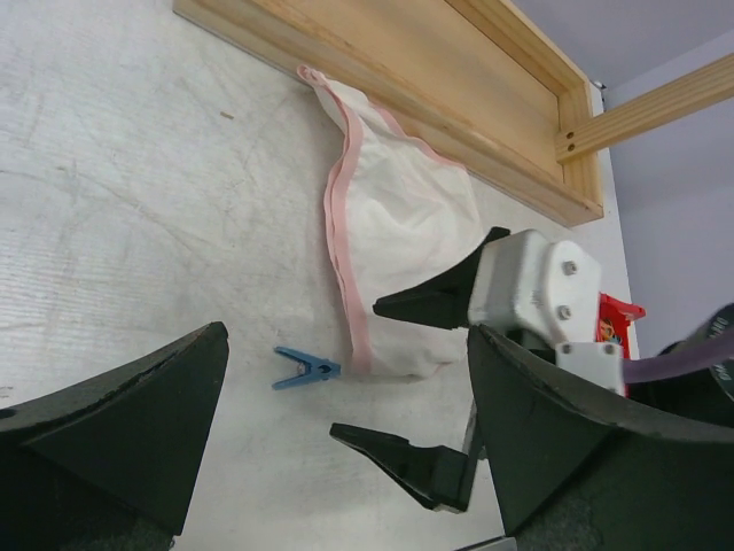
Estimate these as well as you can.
distance from camera to pixel (x=572, y=499)? No need to be exact. Answer in a sentence. Answer: Pixel (x=572, y=499) sits about 76mm away.
distance from camera to pixel (x=642, y=152)? No need to be exact. Answer in a sentence. Answer: Pixel (x=642, y=152) sits about 836mm away.
distance from camera to pixel (x=687, y=80)? No need to be exact. Answer in a sentence. Answer: Pixel (x=687, y=80) sits about 537mm away.
distance from camera to pixel (x=483, y=122)? No need to be exact. Answer in a sentence. Answer: Pixel (x=483, y=122) sits about 557mm away.
distance from camera to pixel (x=538, y=129)? No need to be exact. Answer in a sentence. Answer: Pixel (x=538, y=129) sits about 645mm away.
